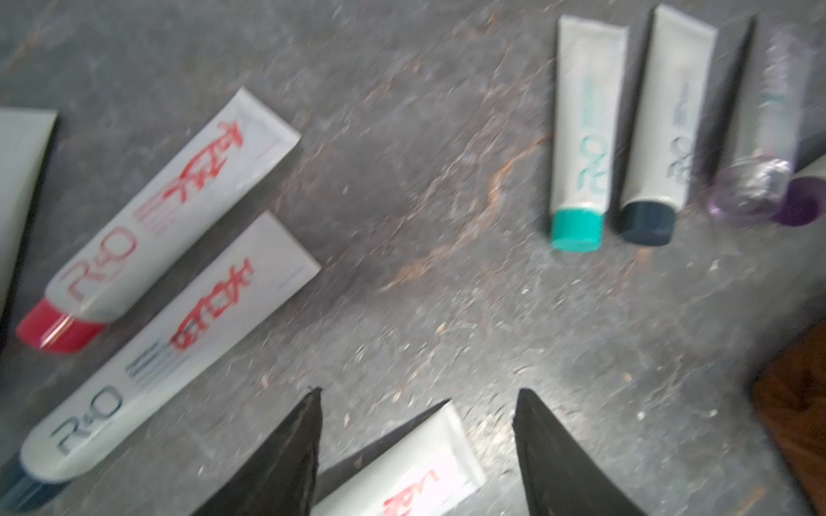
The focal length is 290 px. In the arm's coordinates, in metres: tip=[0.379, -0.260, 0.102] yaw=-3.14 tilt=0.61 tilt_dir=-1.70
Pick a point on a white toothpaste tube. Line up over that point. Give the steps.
White toothpaste tube: at (245, 140)
Going straight down, the gripper lands at: (402, 358)
Error right in the image ≈ -0.095 m
Error up in the image ≈ 0.122 m
Image right, in the arm's axes = (cos(yaw), sin(yaw)) = (cos(-3.14), sin(-3.14)) = (-1.000, -0.002)
Image up, in the arm's axes = (-sin(yaw), cos(yaw)) = (0.002, -1.000)
Move = error right × image right + error up × image up = -0.095 × (-1.000, -0.002) + 0.122 × (0.002, -1.000) = (0.095, -0.122) m
New position = tip + move = (0.379, -0.260) + (0.095, -0.122) = (0.474, -0.382) m
Distance to move = √(0.095² + (-0.122)²) = 0.155 m
Lined up to begin with (within 0.02 m)? 0.155 ≥ 0.02, so no
